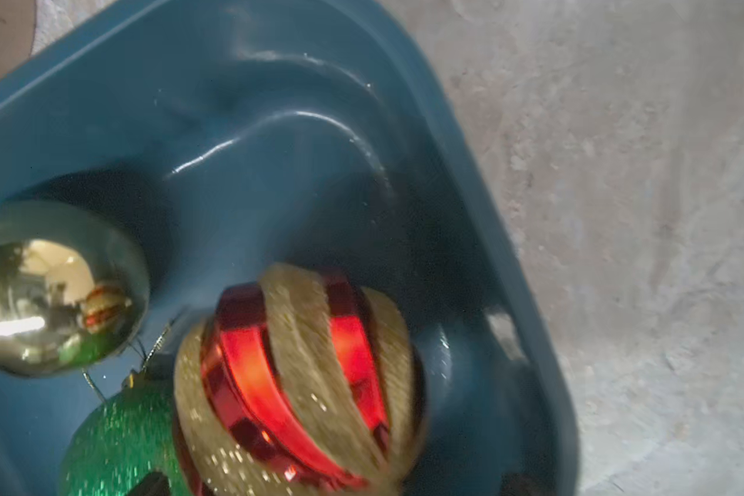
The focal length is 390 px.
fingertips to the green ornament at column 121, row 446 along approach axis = 0.03 m
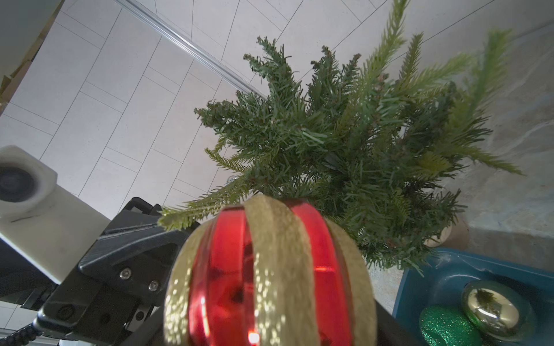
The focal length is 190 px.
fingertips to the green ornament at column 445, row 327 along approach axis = 0.08 m
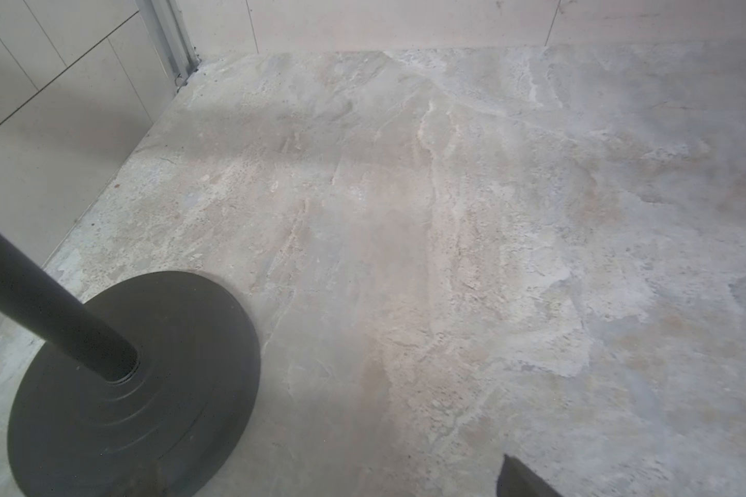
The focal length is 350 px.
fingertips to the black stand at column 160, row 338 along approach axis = 0.07 m
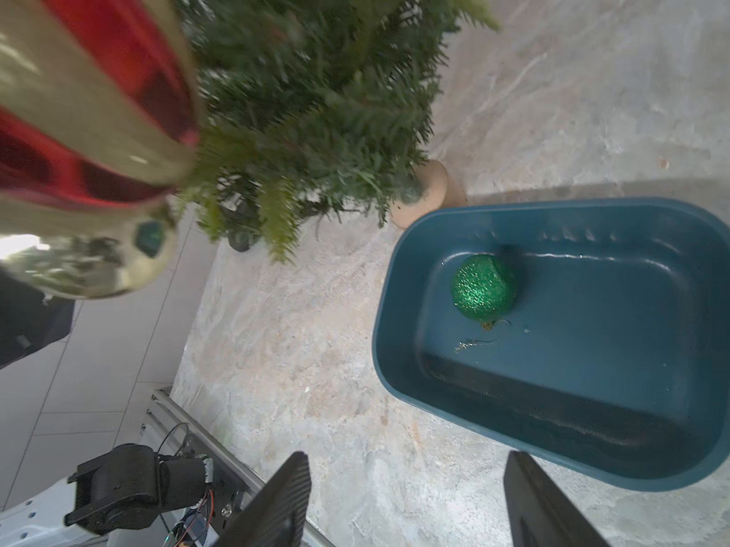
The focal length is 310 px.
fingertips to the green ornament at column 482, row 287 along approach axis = 0.18 m
